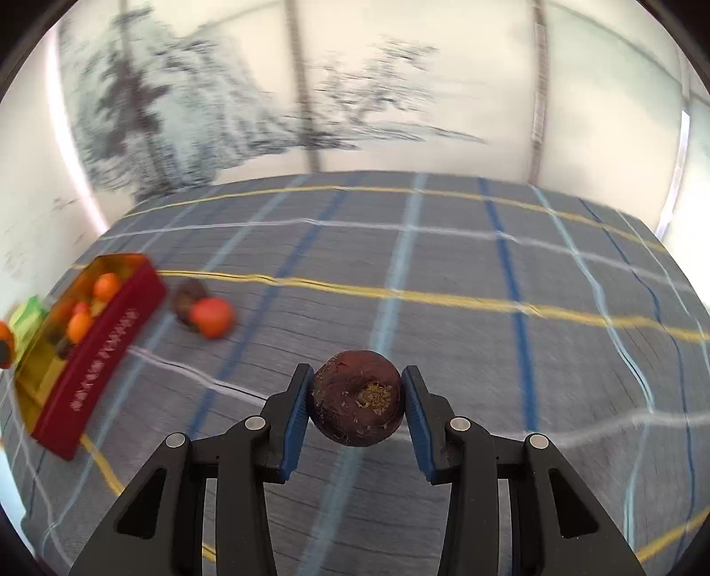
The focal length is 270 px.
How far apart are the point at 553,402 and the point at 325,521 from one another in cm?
15.3

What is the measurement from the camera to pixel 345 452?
0.13m

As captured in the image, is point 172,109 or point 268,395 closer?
point 268,395

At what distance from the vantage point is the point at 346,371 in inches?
4.12

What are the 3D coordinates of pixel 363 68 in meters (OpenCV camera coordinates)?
(0.015, -0.460, 0.395)

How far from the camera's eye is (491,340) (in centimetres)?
17.6

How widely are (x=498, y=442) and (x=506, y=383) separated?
0.317 ft

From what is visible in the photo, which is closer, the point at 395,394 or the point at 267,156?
the point at 395,394

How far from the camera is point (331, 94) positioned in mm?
451

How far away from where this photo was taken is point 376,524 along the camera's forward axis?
103 millimetres

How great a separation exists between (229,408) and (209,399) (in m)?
0.02

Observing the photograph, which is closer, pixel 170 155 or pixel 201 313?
pixel 201 313

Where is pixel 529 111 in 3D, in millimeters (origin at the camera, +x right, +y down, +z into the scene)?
(340, -371, 359)

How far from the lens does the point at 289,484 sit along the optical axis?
0.398 feet

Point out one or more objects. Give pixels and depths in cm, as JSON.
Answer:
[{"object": "dark brown fruit", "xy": [358, 395], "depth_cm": 10.1}, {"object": "red fruit", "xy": [212, 324], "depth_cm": 18.6}]

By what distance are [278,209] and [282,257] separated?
128 mm

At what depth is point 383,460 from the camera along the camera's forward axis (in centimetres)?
12.9

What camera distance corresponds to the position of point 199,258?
0.29 metres
